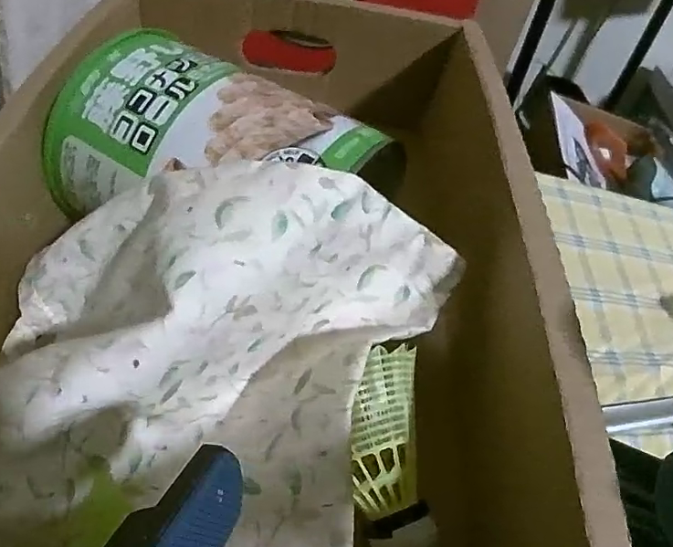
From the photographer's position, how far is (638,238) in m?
0.37

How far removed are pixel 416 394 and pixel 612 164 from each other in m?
0.61

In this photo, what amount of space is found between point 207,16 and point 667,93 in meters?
0.95

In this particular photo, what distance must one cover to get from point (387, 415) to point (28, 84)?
218mm

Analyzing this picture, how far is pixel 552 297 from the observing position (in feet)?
0.60

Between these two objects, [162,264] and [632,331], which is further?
[632,331]

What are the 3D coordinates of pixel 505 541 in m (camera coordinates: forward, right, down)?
(0.179, 0.057, 0.096)

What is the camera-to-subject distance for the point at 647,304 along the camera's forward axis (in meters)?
0.33

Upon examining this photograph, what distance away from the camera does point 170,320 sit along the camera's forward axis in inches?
6.33

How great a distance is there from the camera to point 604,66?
40.44 inches

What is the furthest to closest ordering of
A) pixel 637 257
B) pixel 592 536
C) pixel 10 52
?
pixel 637 257
pixel 10 52
pixel 592 536

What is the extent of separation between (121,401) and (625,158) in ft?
2.57

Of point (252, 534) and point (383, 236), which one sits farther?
point (383, 236)

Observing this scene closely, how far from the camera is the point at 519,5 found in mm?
603

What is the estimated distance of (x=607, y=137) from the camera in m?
0.71

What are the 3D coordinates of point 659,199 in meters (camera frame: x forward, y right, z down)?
(0.648, 0.420, -0.103)

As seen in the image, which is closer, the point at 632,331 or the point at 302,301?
the point at 302,301

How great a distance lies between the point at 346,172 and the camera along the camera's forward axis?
0.19 m

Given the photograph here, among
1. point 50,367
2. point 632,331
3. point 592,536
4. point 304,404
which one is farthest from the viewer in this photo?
point 632,331

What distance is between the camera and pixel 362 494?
0.638 feet

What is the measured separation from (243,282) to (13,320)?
0.409 feet

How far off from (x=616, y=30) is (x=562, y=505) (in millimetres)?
1107

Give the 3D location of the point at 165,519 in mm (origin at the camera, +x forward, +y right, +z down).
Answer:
(87, -31, 41)
